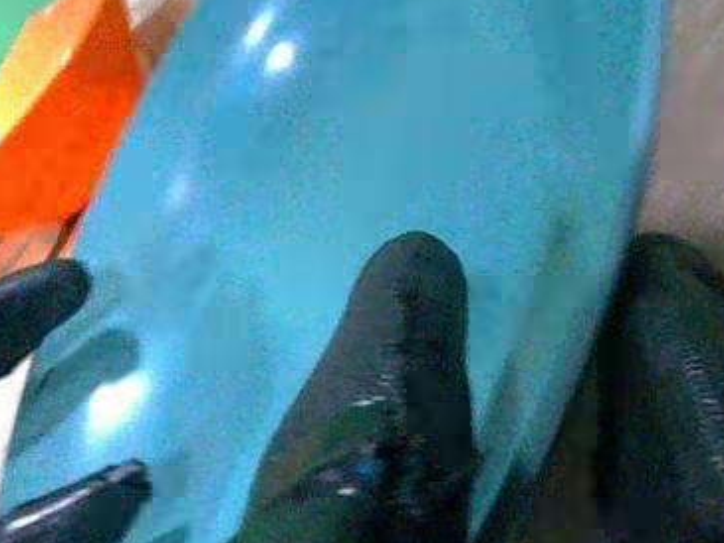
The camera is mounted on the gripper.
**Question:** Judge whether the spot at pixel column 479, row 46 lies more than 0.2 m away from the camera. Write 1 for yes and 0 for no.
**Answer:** 0

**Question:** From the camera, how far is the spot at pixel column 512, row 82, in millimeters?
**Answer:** 145 mm

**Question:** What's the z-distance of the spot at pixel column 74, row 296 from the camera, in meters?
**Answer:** 0.236 m

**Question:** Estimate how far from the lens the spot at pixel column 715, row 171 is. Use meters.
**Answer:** 0.129 m

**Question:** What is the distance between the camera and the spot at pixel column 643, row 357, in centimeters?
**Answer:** 6.9 cm

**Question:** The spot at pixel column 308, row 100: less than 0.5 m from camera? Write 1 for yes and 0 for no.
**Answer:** 1

